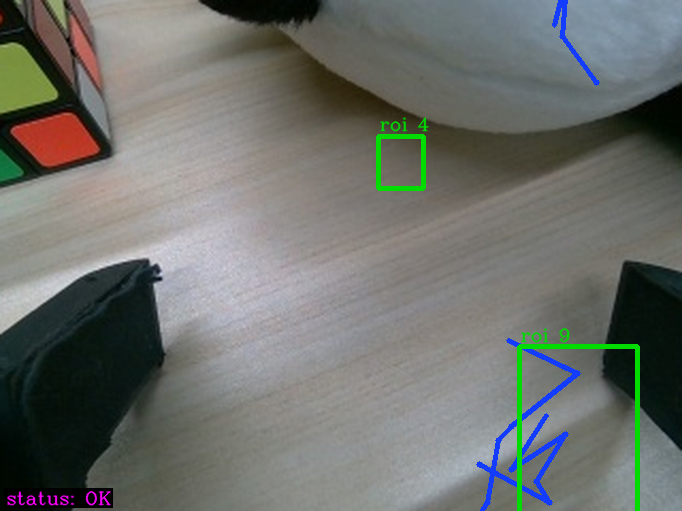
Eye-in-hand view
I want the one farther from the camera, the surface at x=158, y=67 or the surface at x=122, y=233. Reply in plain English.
Farther: the surface at x=158, y=67
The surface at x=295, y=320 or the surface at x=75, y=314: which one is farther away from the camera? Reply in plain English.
The surface at x=295, y=320 lies farther out.
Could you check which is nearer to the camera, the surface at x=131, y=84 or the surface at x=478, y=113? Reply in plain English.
the surface at x=478, y=113
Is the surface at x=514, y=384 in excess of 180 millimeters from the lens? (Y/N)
N
